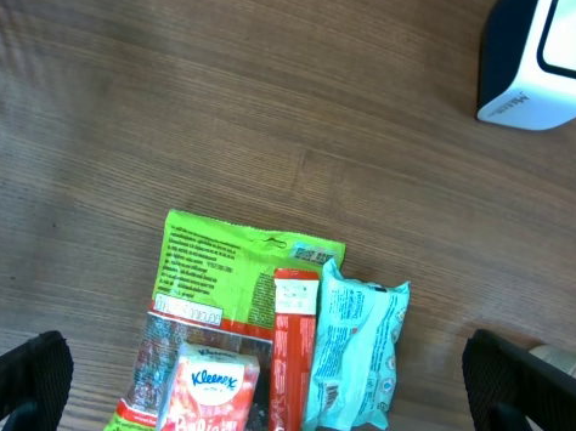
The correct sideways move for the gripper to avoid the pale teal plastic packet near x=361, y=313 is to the left.
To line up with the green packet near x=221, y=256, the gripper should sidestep left.
